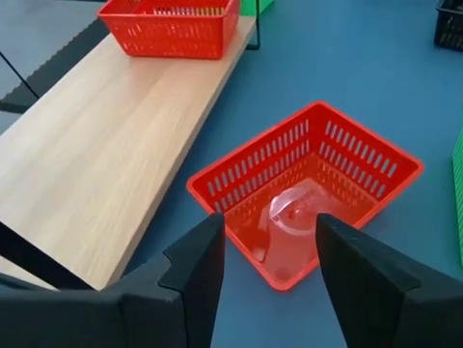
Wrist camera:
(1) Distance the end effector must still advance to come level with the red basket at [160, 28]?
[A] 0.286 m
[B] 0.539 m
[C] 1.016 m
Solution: A
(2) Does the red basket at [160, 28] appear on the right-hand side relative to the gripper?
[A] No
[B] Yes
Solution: A
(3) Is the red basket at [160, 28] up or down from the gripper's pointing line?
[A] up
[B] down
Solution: A
